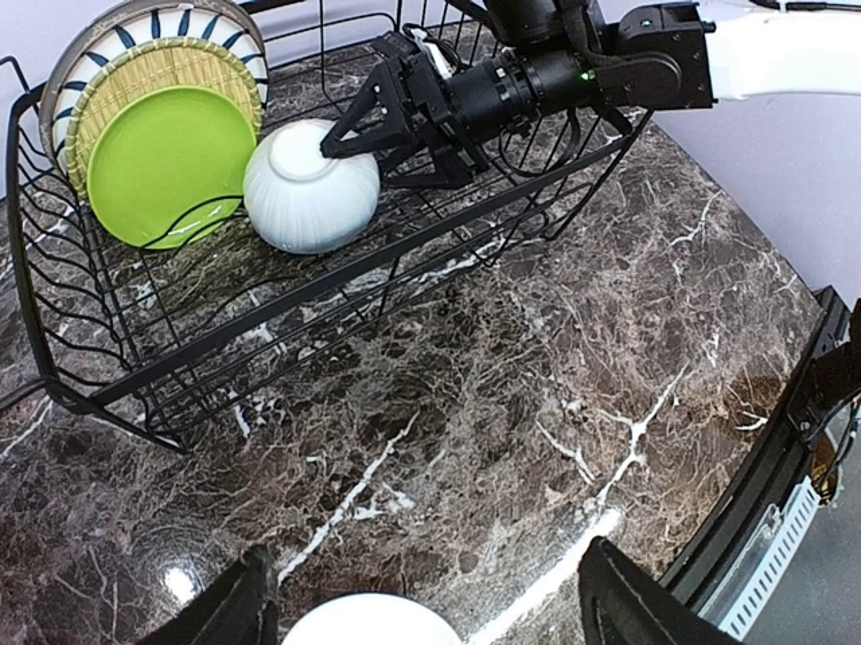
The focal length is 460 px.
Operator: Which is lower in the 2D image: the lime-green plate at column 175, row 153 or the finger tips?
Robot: The finger tips.
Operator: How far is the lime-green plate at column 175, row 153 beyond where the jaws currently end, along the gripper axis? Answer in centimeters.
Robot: 29.0 cm.
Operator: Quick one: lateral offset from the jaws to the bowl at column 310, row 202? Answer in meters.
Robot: Left 0.085 m.
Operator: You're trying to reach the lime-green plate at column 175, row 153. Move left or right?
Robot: Left.
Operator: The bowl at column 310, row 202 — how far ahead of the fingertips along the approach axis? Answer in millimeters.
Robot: 273 mm.
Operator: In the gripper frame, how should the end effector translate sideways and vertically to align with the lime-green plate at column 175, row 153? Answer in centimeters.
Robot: Left 20.4 cm; up 8.3 cm.
